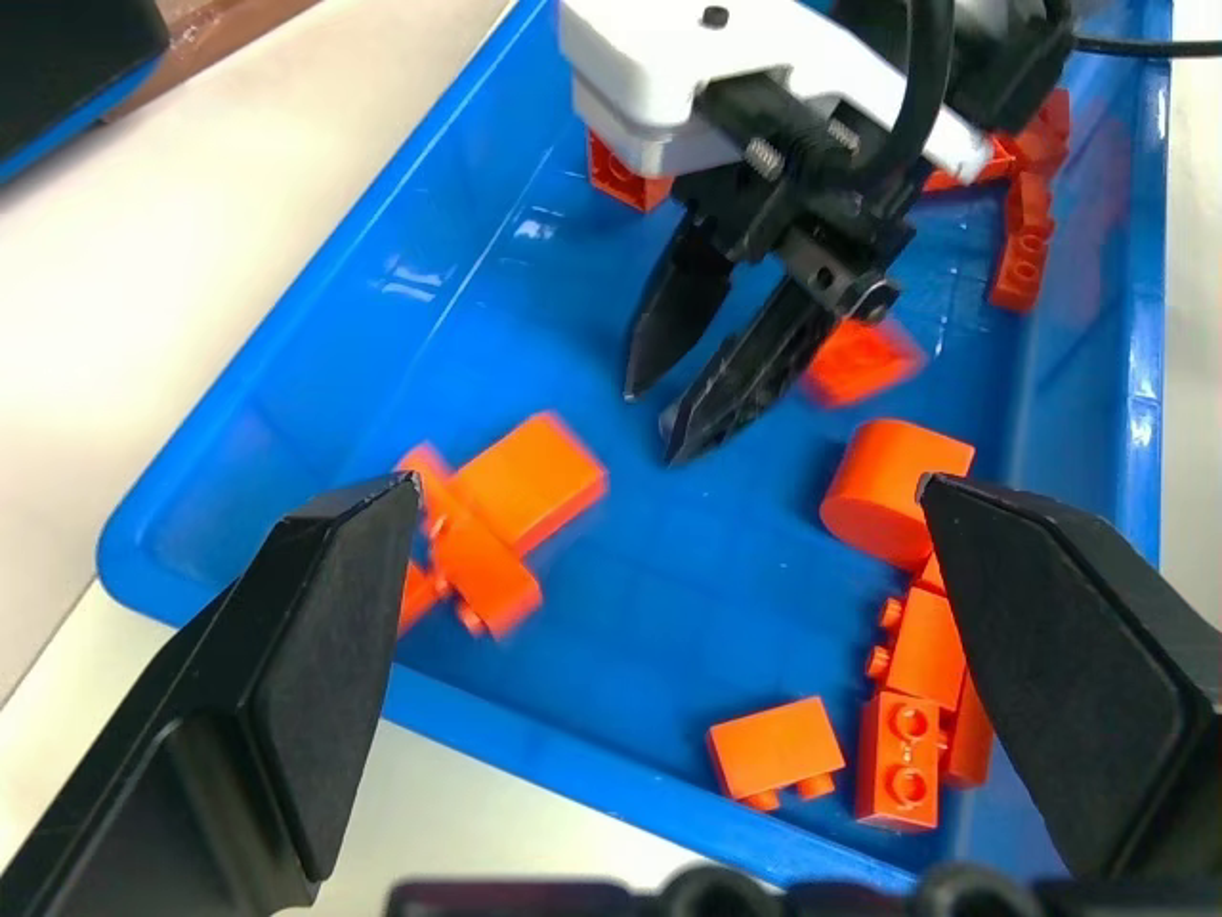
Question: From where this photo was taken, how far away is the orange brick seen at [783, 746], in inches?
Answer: 7.1in, roughly.

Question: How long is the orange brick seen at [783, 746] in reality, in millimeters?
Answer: Maybe 29mm.

